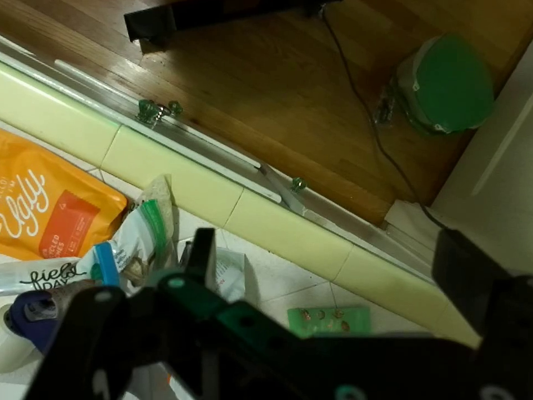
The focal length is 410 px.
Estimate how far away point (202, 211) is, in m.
0.474
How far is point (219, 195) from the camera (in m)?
0.471
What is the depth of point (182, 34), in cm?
132.3
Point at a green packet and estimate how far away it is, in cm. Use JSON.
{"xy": [329, 320], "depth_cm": 50.7}
